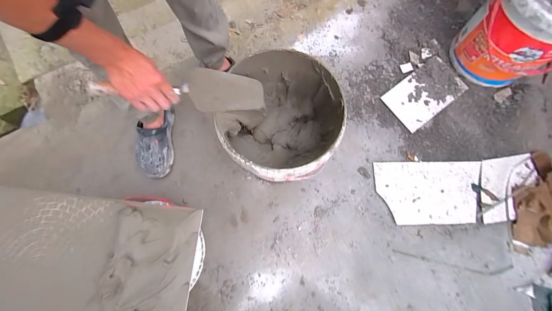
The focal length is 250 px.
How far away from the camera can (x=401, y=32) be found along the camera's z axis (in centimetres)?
104.3

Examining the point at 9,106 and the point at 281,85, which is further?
the point at 9,106

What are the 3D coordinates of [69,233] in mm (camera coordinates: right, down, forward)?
(-416, 157, 506)

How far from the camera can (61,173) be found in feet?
2.818

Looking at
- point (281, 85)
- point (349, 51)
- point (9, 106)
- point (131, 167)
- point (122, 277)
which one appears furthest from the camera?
point (9, 106)

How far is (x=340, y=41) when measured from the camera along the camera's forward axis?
1035 millimetres

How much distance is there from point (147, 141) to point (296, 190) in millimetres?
529

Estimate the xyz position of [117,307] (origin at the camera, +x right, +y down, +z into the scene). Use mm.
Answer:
(-296, 284, 468)

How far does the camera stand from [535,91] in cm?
101.8

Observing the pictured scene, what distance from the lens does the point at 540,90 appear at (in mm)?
1015

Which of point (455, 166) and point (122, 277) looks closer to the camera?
point (122, 277)

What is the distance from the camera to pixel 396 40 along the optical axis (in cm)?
103.6

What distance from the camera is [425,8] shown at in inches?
42.65

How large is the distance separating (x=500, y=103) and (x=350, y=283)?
898 mm

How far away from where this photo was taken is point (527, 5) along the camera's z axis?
0.708 metres

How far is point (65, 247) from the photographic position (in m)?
0.500

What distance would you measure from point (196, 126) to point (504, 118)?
1.170 meters

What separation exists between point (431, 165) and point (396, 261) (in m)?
0.358

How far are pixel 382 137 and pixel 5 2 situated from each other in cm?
97.9

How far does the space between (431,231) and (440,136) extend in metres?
0.352

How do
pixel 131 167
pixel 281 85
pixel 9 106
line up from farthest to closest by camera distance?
pixel 9 106
pixel 131 167
pixel 281 85

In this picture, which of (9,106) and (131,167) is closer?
(131,167)

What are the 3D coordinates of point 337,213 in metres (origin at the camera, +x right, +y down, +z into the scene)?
(0.215, 0.202, 0.875)
